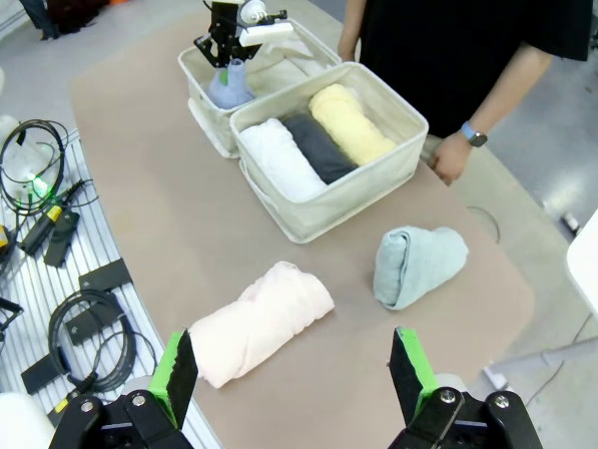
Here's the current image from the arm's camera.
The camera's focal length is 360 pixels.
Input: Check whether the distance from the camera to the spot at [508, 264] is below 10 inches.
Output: No.
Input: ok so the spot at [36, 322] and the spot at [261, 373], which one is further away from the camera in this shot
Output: spot at [36, 322]
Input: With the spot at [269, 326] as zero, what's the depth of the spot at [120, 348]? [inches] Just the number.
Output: 7.3
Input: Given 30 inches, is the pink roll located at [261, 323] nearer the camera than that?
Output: Yes.
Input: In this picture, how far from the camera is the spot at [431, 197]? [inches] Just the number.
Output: 26.3
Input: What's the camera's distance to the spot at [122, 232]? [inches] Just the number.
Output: 25.4
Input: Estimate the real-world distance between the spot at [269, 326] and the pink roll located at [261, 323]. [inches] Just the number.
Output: 0.5
